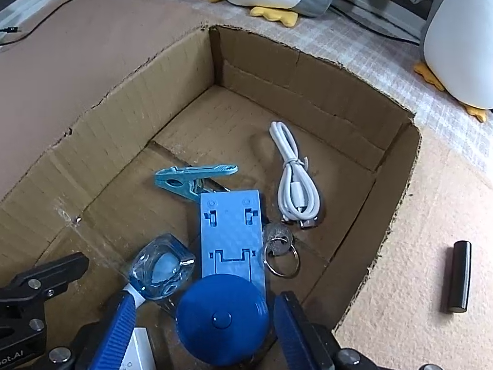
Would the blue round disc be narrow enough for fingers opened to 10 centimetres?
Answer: yep
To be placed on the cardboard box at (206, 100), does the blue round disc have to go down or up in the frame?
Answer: up
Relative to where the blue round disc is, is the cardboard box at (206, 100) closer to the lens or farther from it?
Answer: farther
